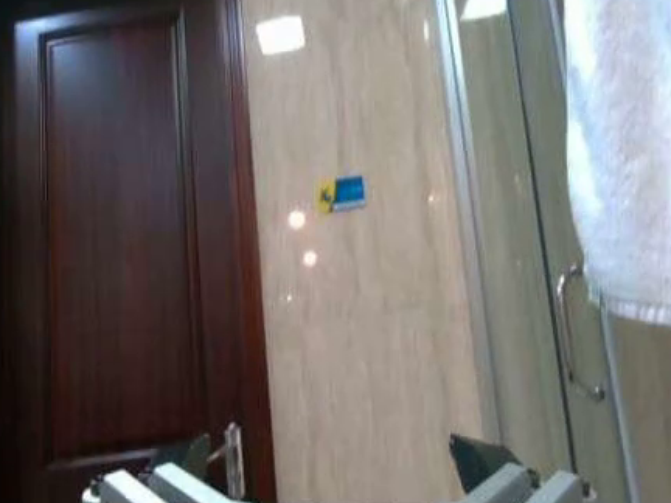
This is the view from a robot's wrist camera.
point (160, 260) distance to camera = 138cm.
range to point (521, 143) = 127cm.
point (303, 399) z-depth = 124cm.
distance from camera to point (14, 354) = 133cm.
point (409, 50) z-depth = 139cm.
